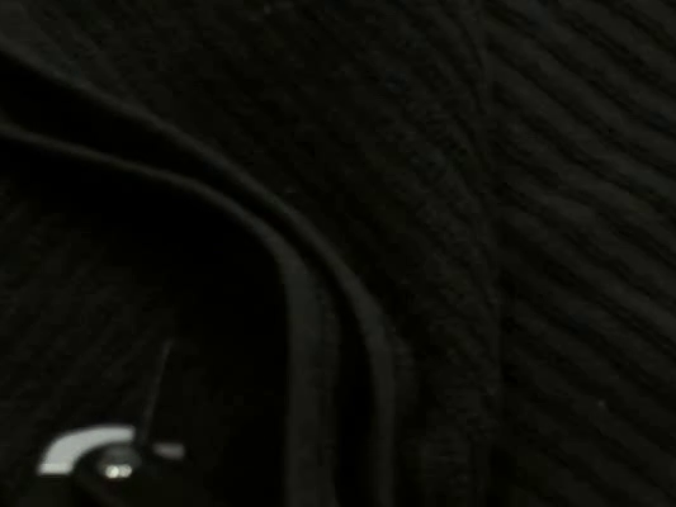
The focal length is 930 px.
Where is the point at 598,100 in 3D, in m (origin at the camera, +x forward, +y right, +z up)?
(0.199, 0.054, 0.032)

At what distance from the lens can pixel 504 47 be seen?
0.665 feet

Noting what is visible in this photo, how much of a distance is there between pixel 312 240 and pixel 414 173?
0.080 feet

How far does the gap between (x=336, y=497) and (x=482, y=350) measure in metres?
0.040

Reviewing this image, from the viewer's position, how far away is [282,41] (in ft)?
0.619

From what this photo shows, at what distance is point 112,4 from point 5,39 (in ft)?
0.083

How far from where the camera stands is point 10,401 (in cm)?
18.4

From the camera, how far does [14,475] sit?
17.7 centimetres

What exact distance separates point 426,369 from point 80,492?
0.085m

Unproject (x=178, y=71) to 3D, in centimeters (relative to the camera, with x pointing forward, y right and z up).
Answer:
(19.3, -3.3, 3.8)

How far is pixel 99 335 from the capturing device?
7.32 inches

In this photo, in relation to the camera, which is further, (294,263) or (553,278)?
(553,278)

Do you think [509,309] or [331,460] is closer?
[331,460]

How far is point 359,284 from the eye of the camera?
176 mm

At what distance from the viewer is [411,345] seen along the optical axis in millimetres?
179

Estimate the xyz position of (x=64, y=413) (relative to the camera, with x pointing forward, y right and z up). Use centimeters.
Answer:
(18.3, -5.5, -3.2)

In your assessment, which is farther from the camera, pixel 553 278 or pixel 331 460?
pixel 553 278

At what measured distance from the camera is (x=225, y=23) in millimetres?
192

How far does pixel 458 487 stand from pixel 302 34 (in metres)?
0.094

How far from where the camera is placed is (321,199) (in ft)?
0.606

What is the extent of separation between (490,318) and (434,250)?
0.057ft
